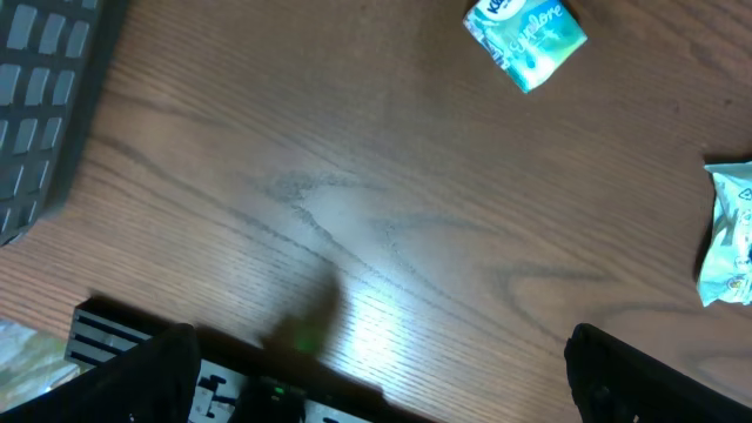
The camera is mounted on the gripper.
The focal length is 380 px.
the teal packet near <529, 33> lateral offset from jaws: 10.8 centimetres to the right
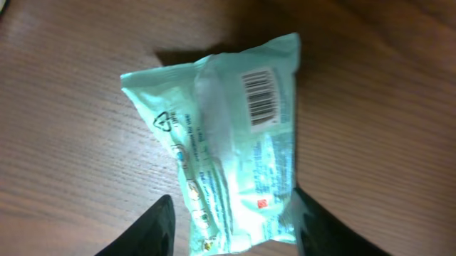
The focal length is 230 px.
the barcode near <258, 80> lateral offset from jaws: 1.4 centimetres to the right
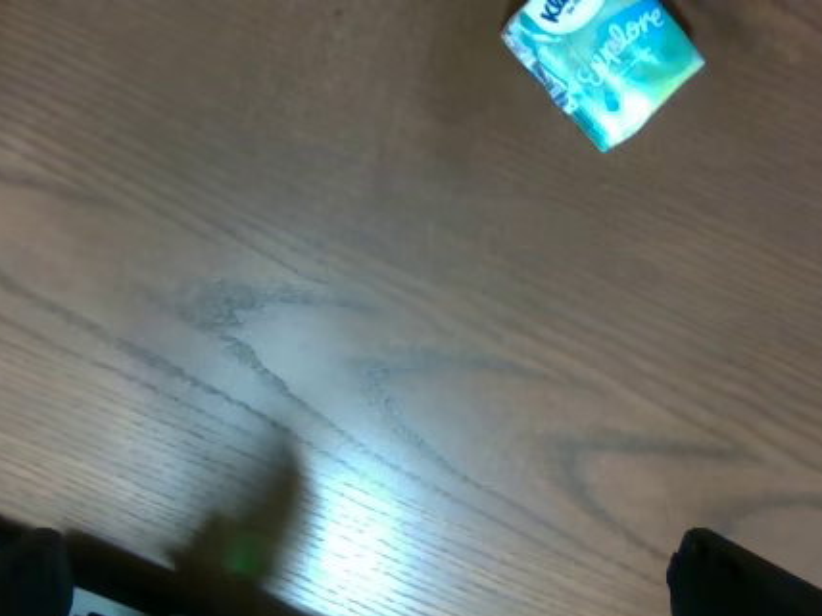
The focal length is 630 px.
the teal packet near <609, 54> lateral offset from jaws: 10.7 centimetres to the right
